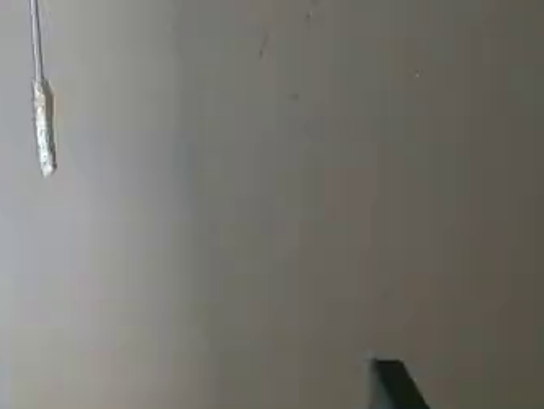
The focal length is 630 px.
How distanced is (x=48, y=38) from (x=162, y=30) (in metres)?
0.111

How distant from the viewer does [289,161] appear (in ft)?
1.980

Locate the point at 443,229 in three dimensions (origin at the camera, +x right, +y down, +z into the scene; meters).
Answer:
(0.161, 0.023, 0.618)

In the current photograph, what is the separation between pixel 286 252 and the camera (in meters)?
0.625

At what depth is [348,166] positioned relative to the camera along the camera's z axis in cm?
60.4

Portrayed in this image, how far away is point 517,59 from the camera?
57.9 centimetres

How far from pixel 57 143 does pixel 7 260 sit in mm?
135

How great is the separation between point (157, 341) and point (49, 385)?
128 millimetres

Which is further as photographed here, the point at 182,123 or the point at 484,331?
the point at 484,331

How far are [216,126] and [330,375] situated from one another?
274mm

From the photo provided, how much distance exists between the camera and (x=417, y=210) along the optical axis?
0.614m

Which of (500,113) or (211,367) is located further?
(211,367)

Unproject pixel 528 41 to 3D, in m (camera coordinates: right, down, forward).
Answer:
(0.230, -0.147, 0.574)

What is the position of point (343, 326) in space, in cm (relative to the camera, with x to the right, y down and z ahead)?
(6.9, 11.8, 64.3)

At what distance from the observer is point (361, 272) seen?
0.630 meters

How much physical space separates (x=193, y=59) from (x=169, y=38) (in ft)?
0.099

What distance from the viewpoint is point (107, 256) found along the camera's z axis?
62.9cm

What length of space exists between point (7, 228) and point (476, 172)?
46.0 centimetres

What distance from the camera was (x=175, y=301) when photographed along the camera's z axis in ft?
2.098

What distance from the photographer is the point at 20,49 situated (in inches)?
22.81

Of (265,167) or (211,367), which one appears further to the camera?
(211,367)
